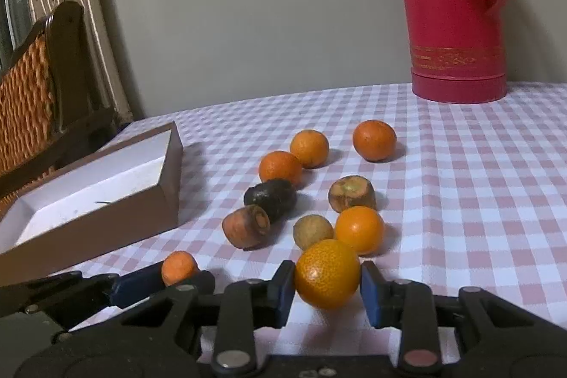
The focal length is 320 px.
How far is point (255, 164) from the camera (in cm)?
34.8
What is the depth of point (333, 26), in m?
0.525
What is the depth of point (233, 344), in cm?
6.2
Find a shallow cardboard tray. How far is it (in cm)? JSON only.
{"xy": [121, 210], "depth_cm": 23.5}
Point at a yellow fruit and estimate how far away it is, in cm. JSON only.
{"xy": [327, 271], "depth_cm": 13.0}
